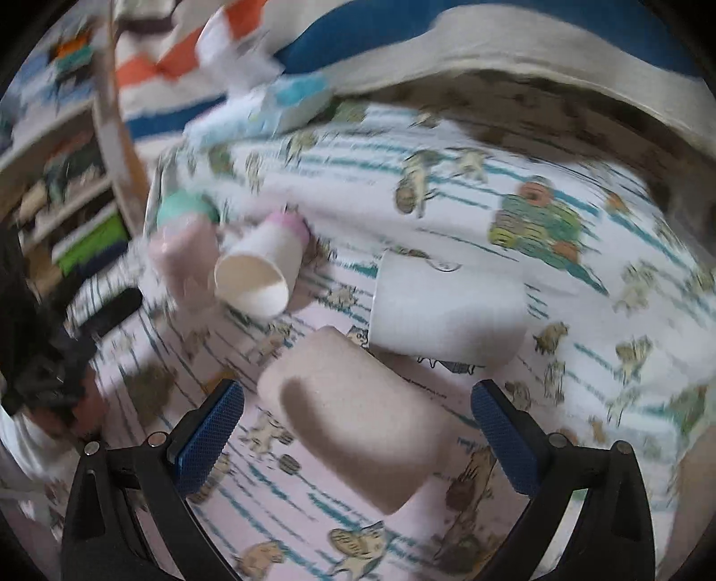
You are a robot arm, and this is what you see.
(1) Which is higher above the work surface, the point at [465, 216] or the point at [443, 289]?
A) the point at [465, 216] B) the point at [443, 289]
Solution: A) the point at [465, 216]
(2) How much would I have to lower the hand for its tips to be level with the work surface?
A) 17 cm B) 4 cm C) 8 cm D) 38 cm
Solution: C) 8 cm
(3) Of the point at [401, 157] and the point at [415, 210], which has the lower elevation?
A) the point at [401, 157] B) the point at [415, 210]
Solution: B) the point at [415, 210]
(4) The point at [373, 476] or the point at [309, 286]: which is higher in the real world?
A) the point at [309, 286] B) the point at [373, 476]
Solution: B) the point at [373, 476]
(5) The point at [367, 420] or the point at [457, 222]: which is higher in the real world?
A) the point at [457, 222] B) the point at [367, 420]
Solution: A) the point at [457, 222]
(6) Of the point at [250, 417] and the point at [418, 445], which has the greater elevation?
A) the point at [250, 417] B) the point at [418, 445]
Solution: B) the point at [418, 445]
